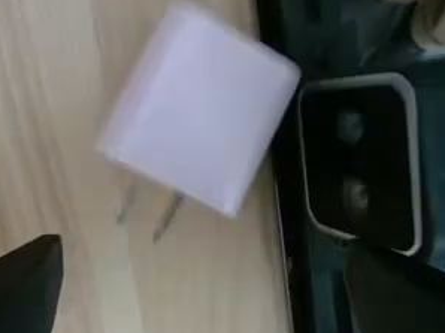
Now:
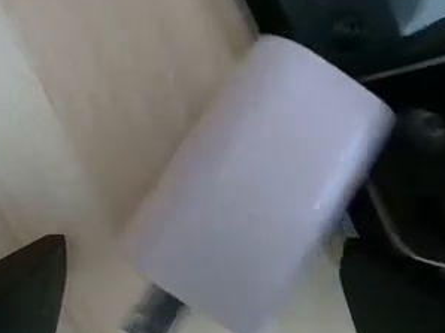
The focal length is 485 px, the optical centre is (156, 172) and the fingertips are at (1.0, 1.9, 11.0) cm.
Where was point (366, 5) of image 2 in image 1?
[342, 43]
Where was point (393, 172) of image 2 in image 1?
[320, 151]
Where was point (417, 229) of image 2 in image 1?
[326, 206]
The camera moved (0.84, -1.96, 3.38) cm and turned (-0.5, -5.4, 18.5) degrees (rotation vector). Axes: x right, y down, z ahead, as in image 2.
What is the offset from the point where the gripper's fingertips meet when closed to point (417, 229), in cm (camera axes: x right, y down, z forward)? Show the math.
In image 1: (326, 206)
Lens distortion: small
Without the rotation = (326, 206) rotated by (0.5, 5.4, -18.5) degrees = (380, 138)
Parallax in y = 138 - 229 = -91 px
Pixels from centre = 138 - 172 = -34 px
Depth = (focal length * move down - pixels from centre * move ahead) / parallax = (485 * (-1.96) - (-34) * 3.38) / (-91) = (-950.6 - (-114.92)) / (-91) = -835.68 / (-91) = 9.2 cm
Right of the camera = (x - centre x) * depth / focal length = (417 - 156) * 9.2 / 485 = 5.0 cm
Down from the camera = (y - centre y) * depth / focal length = (229 - 172) * 9.2 / 485 = 1.1 cm
Offset = (right, down, depth) - fingertips = (5.0, 1.1, 9.2) - (1.0, 1.9, 11.0) = (4.0, -0.8, -1.8) cm
Between the fingers? maybe
